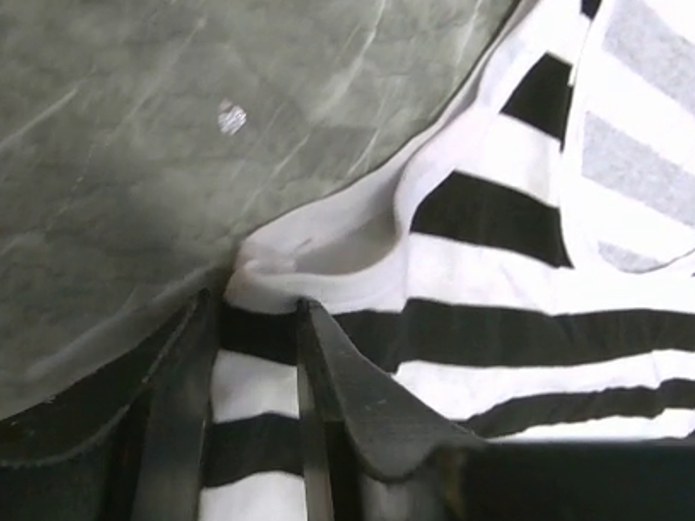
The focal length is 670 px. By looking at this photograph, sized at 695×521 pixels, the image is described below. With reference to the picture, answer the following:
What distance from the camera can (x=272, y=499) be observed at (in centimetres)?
18.2

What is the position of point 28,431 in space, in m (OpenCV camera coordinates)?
(-0.036, 0.019, 0.072)

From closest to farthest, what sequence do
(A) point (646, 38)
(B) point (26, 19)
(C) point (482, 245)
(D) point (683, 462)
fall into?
(D) point (683, 462), (B) point (26, 19), (C) point (482, 245), (A) point (646, 38)

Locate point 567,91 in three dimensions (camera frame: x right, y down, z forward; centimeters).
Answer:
(6.7, -5.2, 21.0)

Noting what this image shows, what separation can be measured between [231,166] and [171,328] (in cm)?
4.1

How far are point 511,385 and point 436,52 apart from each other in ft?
0.412

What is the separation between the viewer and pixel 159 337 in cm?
11.4

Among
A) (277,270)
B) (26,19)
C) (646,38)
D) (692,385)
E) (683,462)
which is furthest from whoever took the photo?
(692,385)

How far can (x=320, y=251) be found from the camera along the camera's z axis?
0.165 meters

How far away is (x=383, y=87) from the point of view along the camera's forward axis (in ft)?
0.534

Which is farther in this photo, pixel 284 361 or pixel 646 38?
pixel 646 38

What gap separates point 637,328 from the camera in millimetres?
302

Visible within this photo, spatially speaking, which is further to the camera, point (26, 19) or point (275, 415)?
point (275, 415)

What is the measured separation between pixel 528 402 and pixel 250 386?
13.0 cm

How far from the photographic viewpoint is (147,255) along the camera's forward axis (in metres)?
0.136

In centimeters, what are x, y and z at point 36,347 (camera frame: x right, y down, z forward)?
(-6.1, 1.7, 12.7)

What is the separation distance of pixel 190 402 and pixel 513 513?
9.6cm

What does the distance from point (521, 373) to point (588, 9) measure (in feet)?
0.402

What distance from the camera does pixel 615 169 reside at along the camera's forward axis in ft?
0.812

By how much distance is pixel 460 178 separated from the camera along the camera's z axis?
0.628 ft

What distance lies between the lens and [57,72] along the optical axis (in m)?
0.111

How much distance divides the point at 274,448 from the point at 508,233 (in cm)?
9.8

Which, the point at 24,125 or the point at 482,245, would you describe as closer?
the point at 24,125
